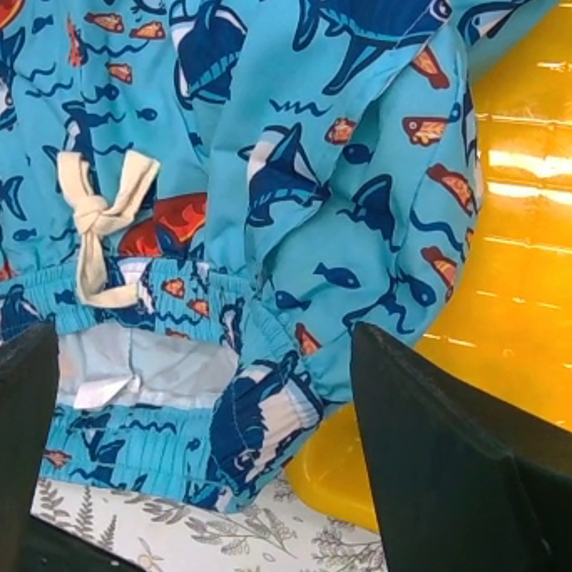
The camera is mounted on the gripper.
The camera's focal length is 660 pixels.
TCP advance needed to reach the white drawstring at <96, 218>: 0.153 meters.
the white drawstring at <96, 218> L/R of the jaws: Left.
